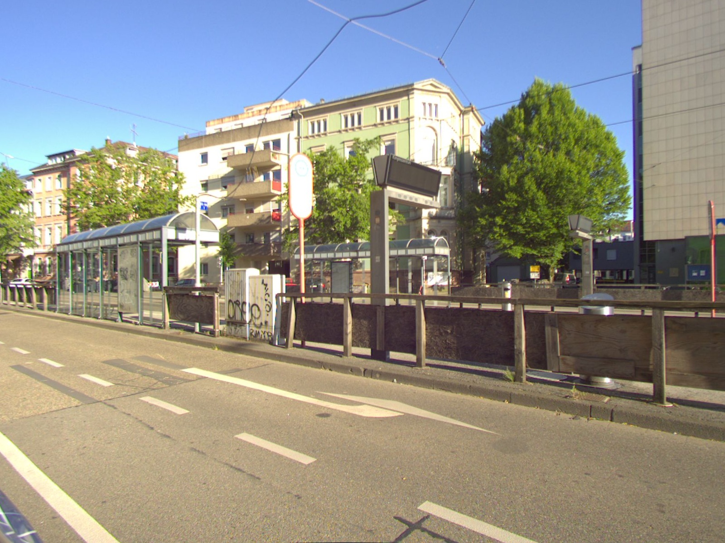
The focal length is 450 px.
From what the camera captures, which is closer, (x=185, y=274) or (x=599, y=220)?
(x=599, y=220)

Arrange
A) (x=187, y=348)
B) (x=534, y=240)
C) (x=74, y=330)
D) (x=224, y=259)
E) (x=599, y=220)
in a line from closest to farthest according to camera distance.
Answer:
(x=187, y=348) < (x=74, y=330) < (x=599, y=220) < (x=534, y=240) < (x=224, y=259)

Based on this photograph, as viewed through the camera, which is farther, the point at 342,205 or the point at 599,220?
the point at 342,205

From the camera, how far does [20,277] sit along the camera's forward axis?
6059cm

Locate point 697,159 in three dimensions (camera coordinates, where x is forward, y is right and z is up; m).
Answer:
(32.50, 23.47, 7.62)

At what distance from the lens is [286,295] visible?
27.7ft

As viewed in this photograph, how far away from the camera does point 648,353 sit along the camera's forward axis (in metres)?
4.77

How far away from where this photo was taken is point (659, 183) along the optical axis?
33844 mm

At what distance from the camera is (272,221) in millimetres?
40200

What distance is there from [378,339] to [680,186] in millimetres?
35093

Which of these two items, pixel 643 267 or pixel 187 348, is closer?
pixel 187 348

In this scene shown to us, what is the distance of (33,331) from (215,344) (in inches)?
286

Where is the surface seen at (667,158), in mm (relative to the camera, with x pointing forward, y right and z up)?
(33594, 22143, 8000)

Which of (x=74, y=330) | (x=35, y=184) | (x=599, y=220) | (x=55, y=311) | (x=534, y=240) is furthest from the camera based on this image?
(x=35, y=184)

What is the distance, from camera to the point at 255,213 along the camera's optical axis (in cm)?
4252

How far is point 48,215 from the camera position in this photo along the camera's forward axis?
191ft

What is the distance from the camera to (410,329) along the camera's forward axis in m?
6.66

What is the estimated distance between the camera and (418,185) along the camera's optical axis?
778 centimetres

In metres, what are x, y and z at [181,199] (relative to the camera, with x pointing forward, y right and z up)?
(44.12, -17.90, 6.89)

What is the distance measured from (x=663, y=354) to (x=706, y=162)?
116 ft

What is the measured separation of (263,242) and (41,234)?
1455 inches

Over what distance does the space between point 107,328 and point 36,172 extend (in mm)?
60157

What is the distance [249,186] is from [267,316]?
34429 millimetres
